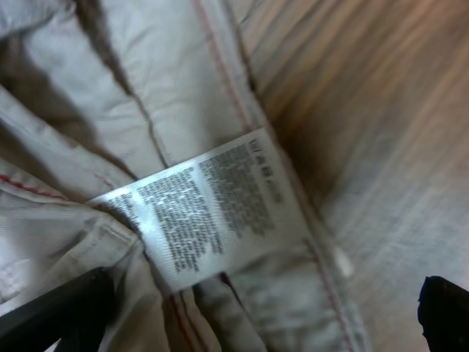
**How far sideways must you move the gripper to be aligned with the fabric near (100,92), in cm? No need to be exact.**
Roughly 6 cm to the left.

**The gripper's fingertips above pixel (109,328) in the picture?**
Yes.

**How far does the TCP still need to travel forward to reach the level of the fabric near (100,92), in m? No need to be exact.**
Around 0.04 m forward.

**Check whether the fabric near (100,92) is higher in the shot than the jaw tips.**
Yes.

